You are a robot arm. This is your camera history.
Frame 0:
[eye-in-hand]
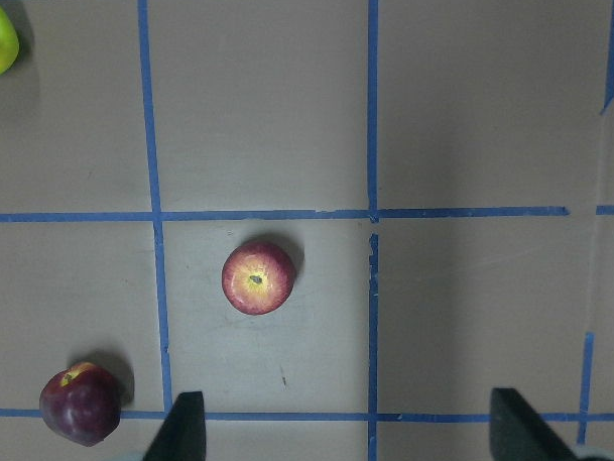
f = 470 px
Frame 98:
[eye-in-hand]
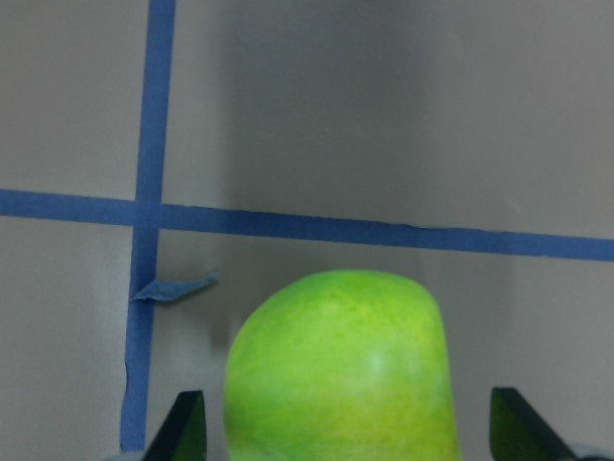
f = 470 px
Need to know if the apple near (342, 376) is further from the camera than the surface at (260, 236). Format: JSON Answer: {"result": false}
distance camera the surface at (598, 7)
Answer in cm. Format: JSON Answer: {"result_cm": 20}
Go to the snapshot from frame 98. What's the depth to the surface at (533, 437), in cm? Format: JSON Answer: {"result_cm": 12}
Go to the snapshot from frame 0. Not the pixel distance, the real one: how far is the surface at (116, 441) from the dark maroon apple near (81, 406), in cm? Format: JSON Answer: {"result_cm": 11}
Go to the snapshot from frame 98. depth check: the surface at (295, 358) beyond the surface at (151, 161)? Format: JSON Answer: {"result": false}
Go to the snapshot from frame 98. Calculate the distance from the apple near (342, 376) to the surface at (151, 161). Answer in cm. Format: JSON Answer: {"result_cm": 11}
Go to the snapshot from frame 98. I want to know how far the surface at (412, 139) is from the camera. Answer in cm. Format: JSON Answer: {"result_cm": 19}
